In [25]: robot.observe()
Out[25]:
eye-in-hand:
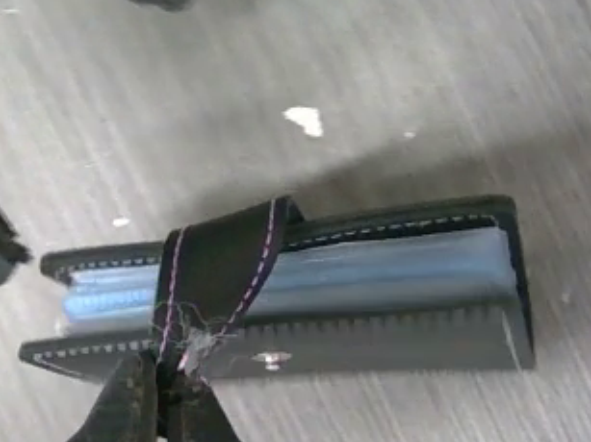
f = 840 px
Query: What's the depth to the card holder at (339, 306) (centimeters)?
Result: approx. 16.2 cm
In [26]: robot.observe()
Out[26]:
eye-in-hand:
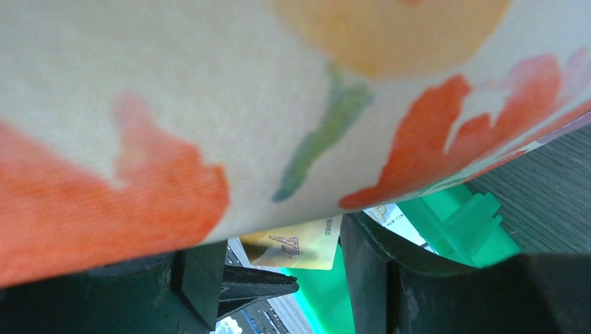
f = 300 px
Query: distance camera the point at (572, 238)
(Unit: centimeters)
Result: approx. 15.6 cm
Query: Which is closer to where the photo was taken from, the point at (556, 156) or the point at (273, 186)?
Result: the point at (273, 186)
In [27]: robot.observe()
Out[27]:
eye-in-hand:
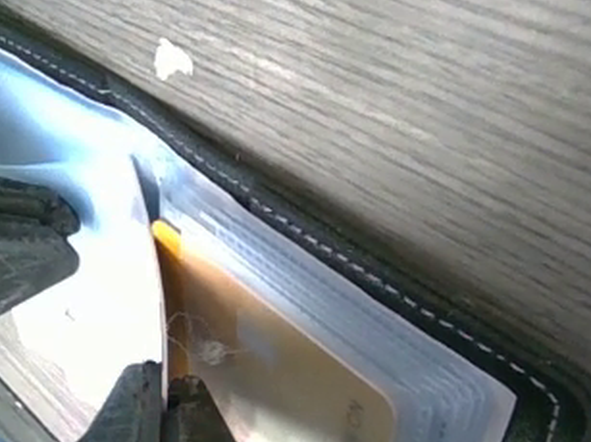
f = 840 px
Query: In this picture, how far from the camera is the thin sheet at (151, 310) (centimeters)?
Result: approx. 16.6 cm
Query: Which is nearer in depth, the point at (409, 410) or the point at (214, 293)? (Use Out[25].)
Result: the point at (214, 293)
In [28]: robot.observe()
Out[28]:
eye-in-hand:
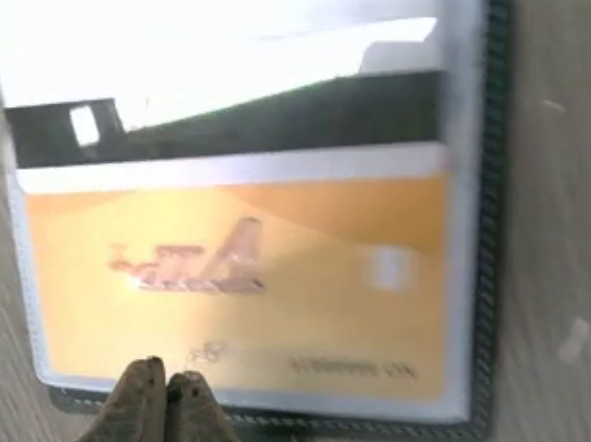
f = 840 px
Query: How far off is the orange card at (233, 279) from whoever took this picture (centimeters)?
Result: approx. 16.8 cm
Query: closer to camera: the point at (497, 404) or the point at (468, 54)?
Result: the point at (468, 54)
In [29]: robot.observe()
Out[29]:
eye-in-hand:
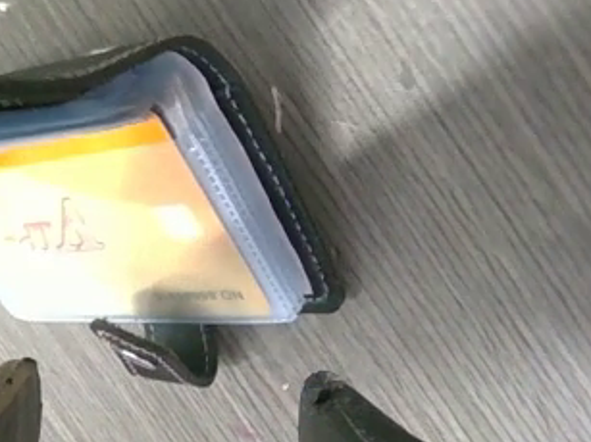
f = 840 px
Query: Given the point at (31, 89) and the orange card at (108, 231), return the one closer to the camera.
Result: the point at (31, 89)
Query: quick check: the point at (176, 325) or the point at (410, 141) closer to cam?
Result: the point at (410, 141)
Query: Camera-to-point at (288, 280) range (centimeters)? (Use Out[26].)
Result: approx. 16.4 cm
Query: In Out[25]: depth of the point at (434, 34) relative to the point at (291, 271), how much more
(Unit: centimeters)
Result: approx. 5.0 cm
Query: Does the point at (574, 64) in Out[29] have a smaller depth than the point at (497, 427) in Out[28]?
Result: yes
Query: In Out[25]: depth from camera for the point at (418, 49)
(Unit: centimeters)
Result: approx. 21.5 cm
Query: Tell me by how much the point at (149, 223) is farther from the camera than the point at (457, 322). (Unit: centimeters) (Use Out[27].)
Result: approx. 4.3 cm
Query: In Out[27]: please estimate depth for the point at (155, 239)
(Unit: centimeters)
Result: approx. 15.6 cm
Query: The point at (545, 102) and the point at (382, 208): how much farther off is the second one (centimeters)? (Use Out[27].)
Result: approx. 2.5 cm
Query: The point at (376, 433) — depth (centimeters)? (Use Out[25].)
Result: approx. 23.6 cm
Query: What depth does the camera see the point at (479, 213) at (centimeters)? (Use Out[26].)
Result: approx. 14.7 cm
